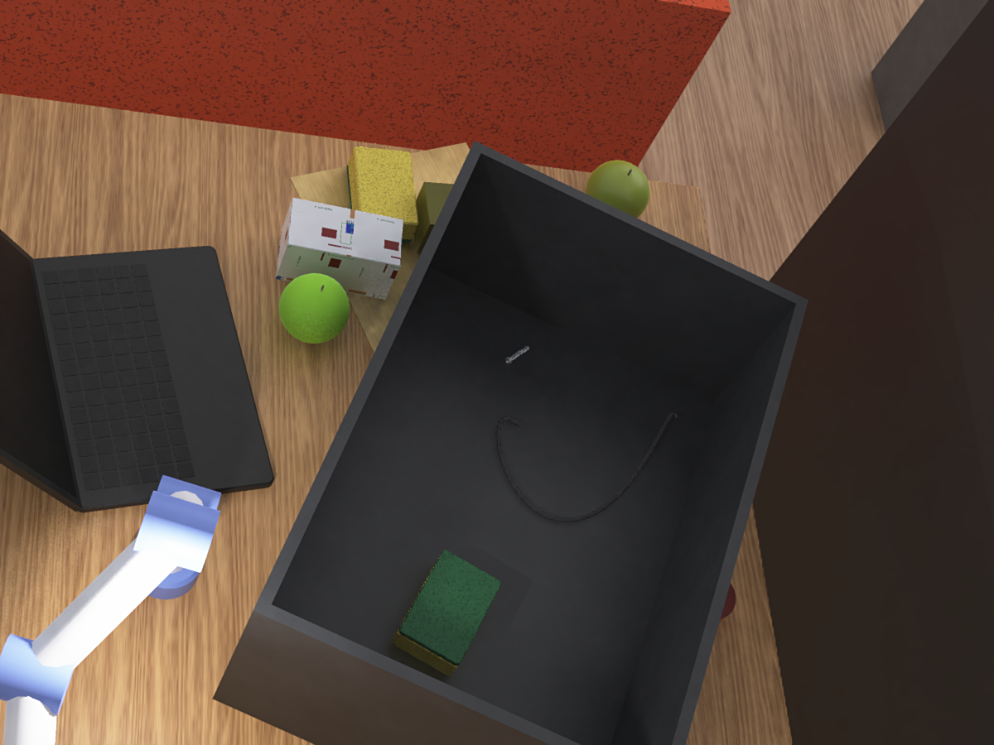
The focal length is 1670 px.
is the camera less than 1 m away from the spot at pixel x=682, y=432
1. Yes 2. No

2. No

Checking: how far is the box at x=340, y=247 from my camera right now?
1. 1.85 m 2. 0.88 m 3. 3.86 m

1. 1.85 m

For this image, determine the depth of the laptop at x=123, y=377.
1. 0.49 m 2. 0.92 m 3. 0.26 m 4. 1.75 m

4. 1.75 m

